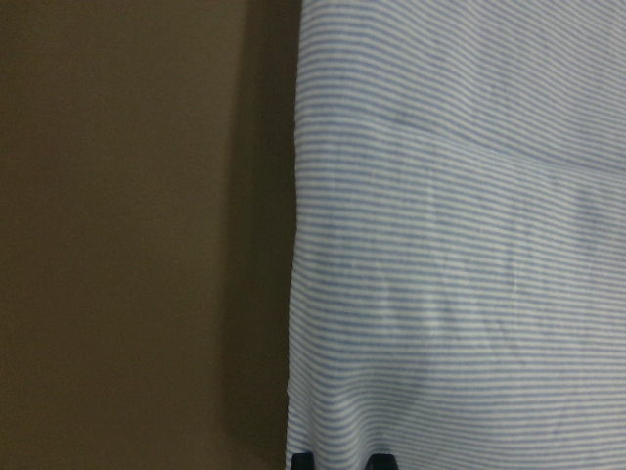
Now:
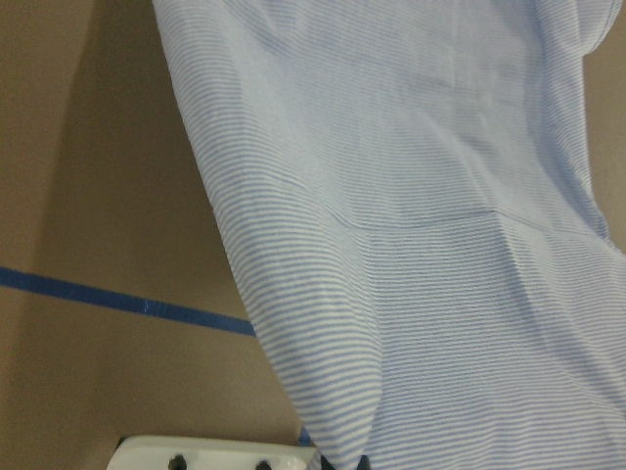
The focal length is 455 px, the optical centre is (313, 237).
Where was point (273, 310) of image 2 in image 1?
moved
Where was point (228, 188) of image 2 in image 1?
moved
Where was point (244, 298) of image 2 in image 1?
moved
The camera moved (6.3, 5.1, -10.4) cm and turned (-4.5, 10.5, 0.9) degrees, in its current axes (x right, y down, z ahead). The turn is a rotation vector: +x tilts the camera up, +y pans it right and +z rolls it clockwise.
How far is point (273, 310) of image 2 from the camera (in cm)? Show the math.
In image 1: it moved, so can't triangulate
Depth ≈ 14.8 cm
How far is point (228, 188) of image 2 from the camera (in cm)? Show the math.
In image 1: it moved, so can't triangulate
Depth ≈ 16.3 cm
